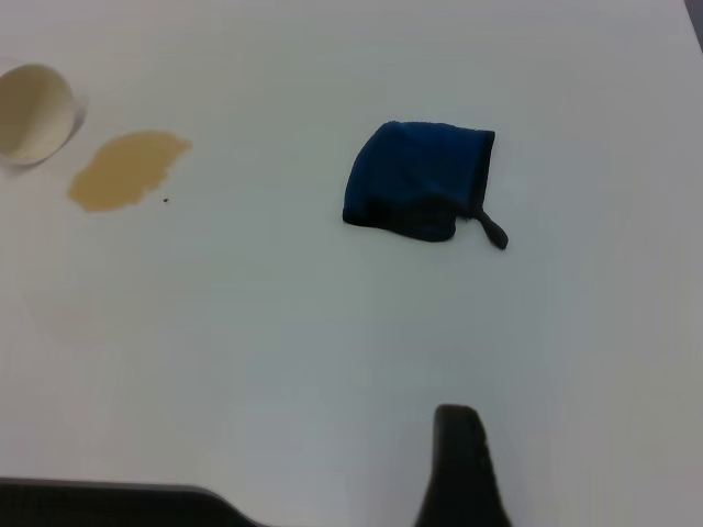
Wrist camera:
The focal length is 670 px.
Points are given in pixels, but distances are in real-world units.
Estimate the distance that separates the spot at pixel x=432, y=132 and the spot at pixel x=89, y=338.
It comes to 353mm.
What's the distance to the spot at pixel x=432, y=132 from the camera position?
Its depth is about 633mm.
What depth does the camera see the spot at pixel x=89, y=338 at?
It's roughly 524mm from the lens.
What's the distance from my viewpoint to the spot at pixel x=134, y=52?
Estimated at 702mm.
